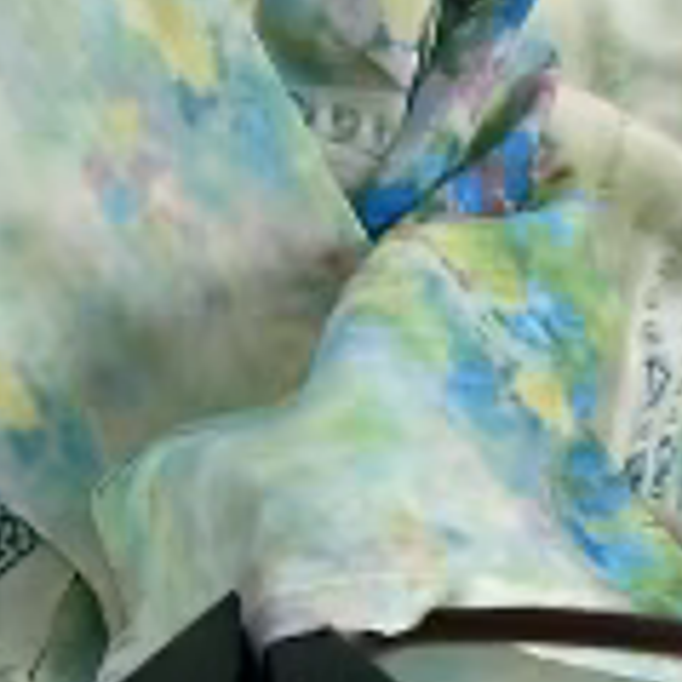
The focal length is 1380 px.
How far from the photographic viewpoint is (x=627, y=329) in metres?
0.442

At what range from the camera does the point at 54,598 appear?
27.5cm

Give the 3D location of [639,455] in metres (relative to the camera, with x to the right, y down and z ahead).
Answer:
(0.097, 0.038, 0.461)

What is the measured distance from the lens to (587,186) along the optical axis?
419 millimetres

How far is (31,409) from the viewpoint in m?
0.262

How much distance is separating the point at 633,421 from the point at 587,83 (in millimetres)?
111

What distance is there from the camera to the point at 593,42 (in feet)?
1.350

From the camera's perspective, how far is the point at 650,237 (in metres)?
0.442

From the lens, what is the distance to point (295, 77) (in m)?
0.333

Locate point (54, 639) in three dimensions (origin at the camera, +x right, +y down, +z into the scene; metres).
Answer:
(-0.059, 0.061, 0.276)

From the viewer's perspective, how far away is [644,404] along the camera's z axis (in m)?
0.456

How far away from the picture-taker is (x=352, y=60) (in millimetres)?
336

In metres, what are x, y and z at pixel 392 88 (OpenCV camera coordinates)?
(0.012, -0.061, 0.339)
